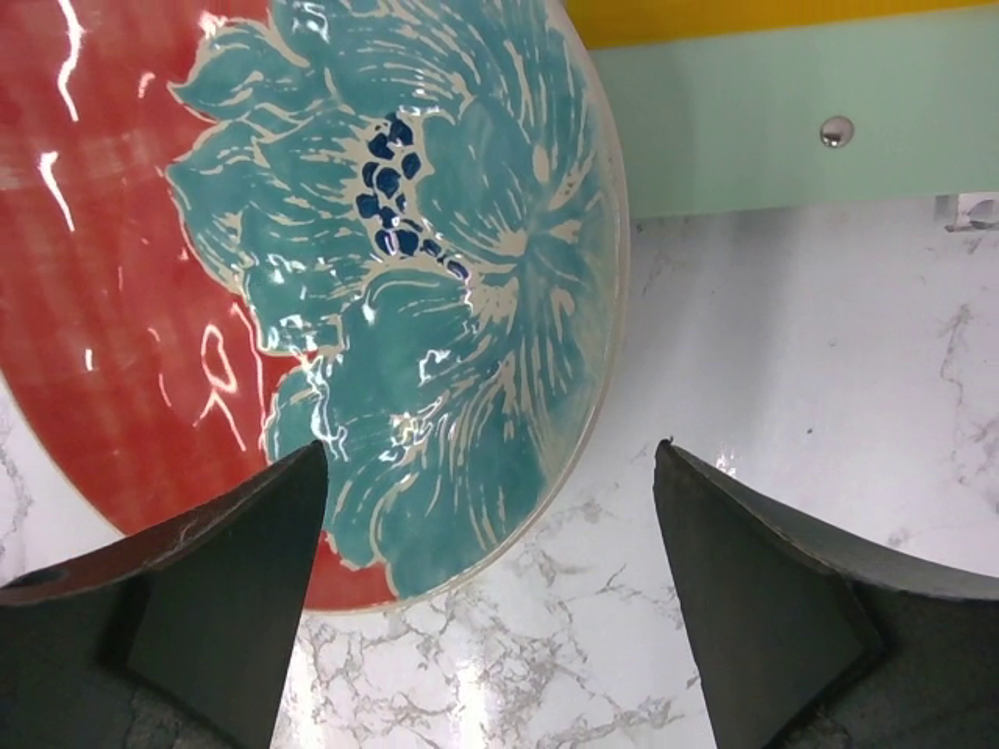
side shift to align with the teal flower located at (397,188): Left by 2.5 cm
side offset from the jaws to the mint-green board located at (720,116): Right by 6.3 cm
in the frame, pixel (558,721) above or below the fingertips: Below
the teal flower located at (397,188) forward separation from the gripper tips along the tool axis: 6.8 cm
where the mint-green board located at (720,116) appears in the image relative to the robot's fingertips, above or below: Above
